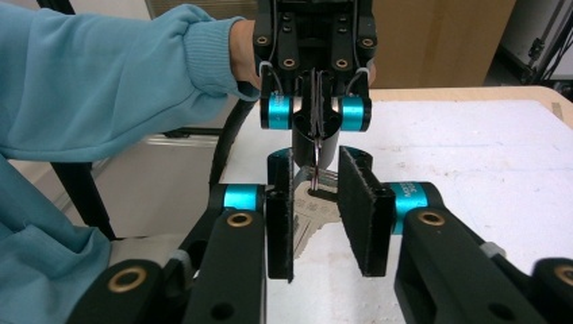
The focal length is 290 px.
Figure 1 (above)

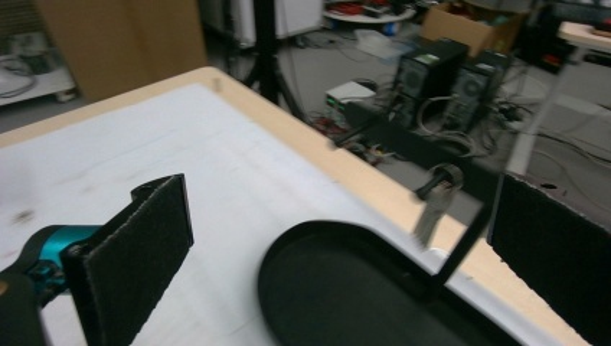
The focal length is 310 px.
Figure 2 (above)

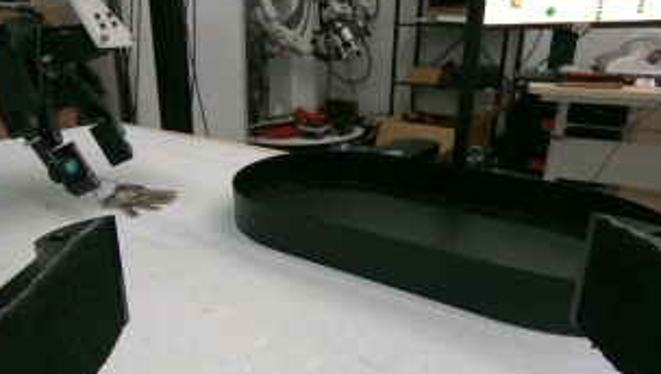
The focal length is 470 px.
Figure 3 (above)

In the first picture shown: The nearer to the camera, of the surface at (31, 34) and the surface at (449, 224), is the surface at (449, 224).
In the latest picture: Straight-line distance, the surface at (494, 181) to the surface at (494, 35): 288.7 cm.
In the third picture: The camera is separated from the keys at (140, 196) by 39.5 cm.
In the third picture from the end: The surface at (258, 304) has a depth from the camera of 5.0 cm.
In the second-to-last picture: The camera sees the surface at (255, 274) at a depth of 33.9 cm.
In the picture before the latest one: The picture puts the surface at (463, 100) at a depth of 154.9 cm.
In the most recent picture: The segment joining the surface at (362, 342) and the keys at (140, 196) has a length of 26.0 cm.
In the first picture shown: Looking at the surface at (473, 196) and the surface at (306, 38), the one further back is the surface at (473, 196).
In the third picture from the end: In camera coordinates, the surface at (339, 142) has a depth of 44.7 cm.
